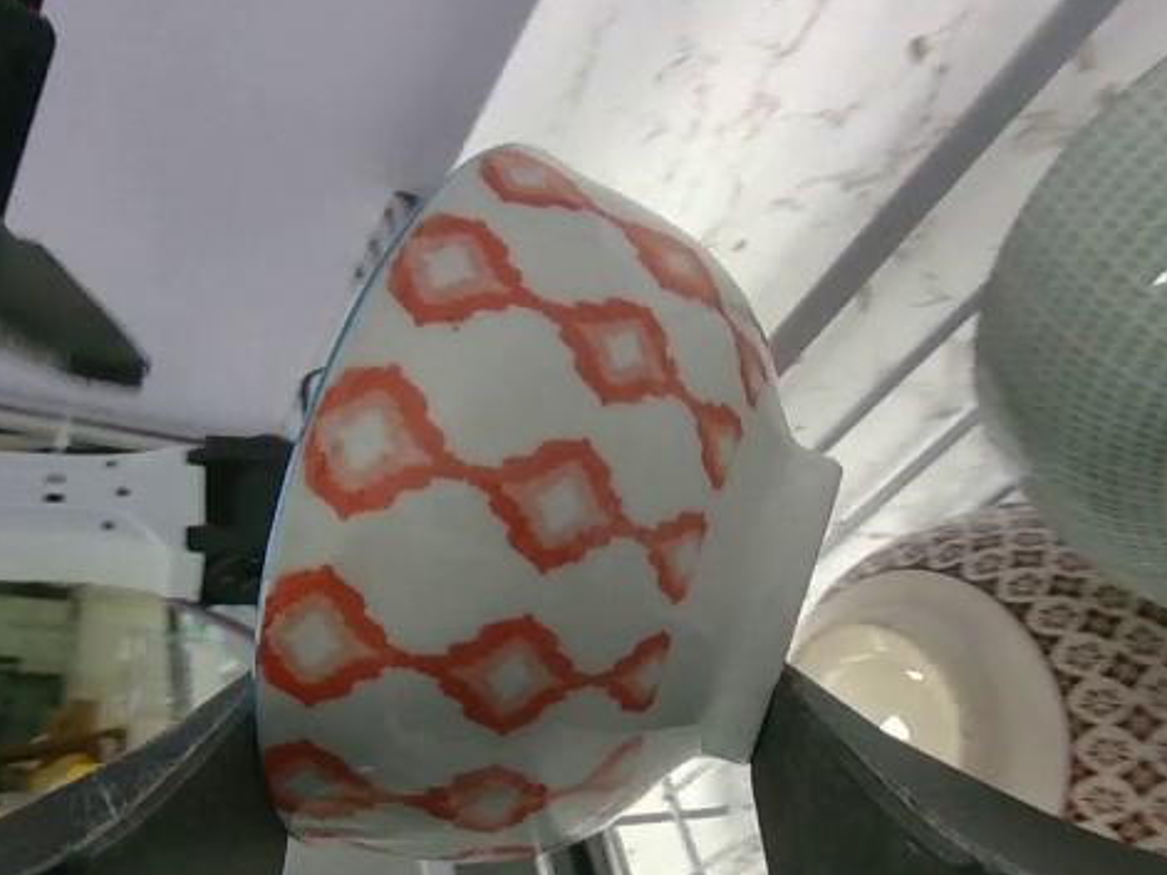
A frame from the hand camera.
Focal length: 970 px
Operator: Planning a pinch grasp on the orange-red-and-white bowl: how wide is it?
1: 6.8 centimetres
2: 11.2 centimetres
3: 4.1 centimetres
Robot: 1
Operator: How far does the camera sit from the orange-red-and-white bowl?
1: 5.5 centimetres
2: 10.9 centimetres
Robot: 2
